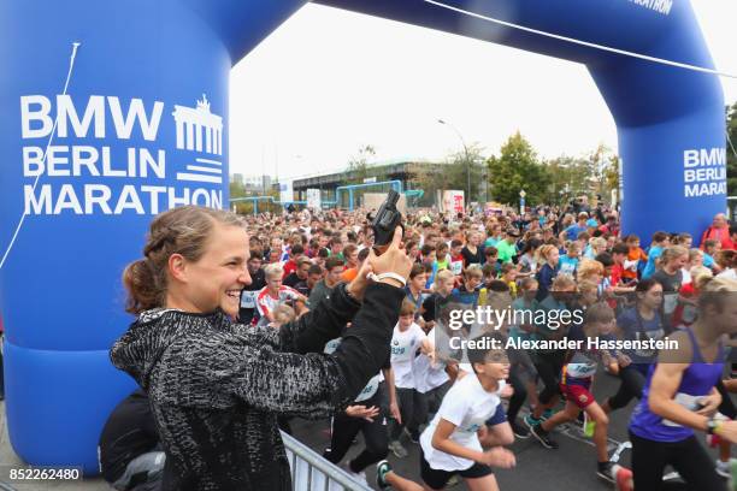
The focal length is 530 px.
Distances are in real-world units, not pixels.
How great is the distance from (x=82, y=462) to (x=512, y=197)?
150 ft

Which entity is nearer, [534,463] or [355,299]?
[355,299]

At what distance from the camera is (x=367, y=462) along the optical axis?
3834mm

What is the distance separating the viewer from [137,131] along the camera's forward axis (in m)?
3.77

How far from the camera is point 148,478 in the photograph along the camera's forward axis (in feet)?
8.48

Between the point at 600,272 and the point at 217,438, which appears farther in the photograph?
the point at 600,272

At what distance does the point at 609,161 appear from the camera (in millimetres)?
46031

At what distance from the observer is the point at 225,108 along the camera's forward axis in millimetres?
4426

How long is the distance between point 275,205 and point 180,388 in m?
59.1

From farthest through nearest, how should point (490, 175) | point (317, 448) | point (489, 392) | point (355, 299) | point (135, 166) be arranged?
point (490, 175) → point (317, 448) → point (135, 166) → point (489, 392) → point (355, 299)

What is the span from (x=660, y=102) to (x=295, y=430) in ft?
25.8

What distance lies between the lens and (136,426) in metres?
2.66

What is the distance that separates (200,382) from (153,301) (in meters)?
0.34

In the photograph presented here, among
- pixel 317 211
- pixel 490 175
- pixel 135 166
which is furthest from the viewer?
pixel 490 175

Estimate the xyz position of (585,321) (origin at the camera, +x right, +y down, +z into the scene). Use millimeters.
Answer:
(1795, 632, 4383)

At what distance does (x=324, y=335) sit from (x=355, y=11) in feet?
17.7

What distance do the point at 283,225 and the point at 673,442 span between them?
15421mm

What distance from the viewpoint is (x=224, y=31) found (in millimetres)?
4285

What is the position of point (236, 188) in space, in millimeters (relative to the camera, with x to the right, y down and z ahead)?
(-16305, -7073, 65625)

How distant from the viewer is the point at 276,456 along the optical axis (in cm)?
128

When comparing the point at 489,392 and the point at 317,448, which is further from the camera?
the point at 317,448

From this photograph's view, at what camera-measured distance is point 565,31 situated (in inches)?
279

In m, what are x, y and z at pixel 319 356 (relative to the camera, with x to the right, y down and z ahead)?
(-0.10, 0.23, 1.11)
